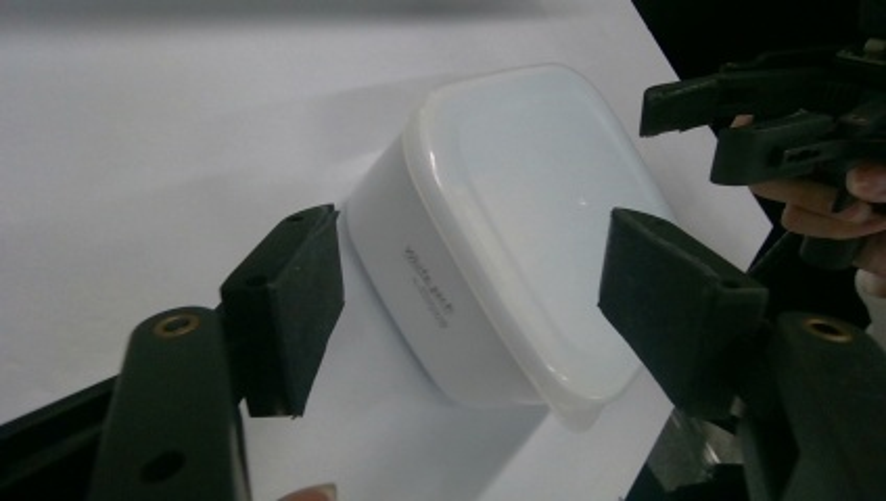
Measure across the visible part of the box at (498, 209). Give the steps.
Actual size: about 10.6 cm
Edge pixels: (430, 97), (614, 398)
Size in the image = sqrt((614 - 430)^2 + (398 - 97)^2) = 353 px
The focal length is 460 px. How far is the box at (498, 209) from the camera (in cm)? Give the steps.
Depth = focal length * actual size / size in the image = 460 * 10.6 / 353 = 13.8 cm
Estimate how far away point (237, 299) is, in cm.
7.4
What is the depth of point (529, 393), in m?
0.138
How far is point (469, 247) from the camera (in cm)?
12.6
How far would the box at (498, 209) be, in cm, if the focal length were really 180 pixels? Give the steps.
Depth = focal length * actual size / size in the image = 180 * 10.6 / 353 = 5.4 cm
